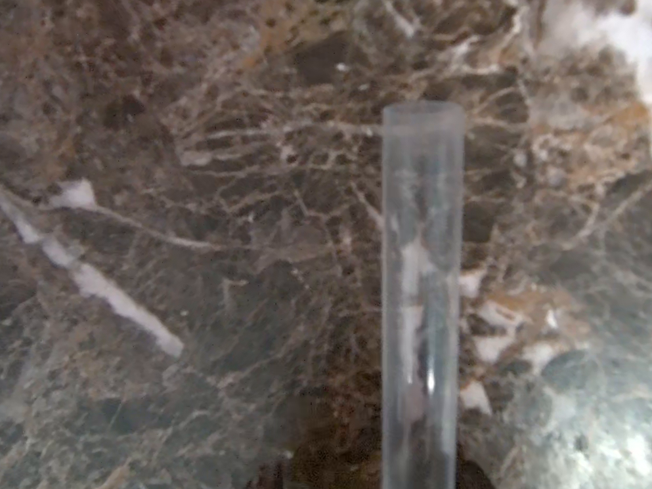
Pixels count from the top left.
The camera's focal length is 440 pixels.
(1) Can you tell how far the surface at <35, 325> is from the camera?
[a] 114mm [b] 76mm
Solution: [a] 114mm
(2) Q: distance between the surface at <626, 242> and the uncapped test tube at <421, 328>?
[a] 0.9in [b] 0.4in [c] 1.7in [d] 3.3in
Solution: [c] 1.7in
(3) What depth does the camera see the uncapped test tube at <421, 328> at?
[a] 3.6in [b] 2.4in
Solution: [a] 3.6in
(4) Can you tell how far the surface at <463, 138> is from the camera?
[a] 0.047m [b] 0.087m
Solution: [b] 0.087m
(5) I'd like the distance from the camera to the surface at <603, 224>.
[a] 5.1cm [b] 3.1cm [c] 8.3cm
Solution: [c] 8.3cm
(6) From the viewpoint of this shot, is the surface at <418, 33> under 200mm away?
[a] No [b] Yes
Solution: [b] Yes
